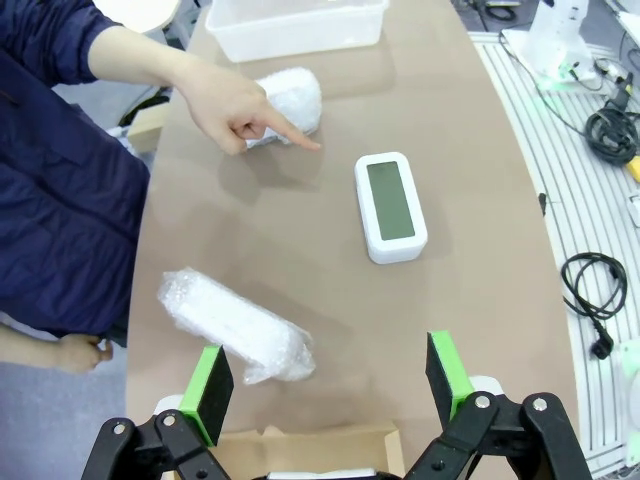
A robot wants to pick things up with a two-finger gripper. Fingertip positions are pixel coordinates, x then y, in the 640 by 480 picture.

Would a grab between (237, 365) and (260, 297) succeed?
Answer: Yes

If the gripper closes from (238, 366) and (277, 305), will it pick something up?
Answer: Yes

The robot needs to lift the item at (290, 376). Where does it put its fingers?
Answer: [[217, 354], [251, 292]]

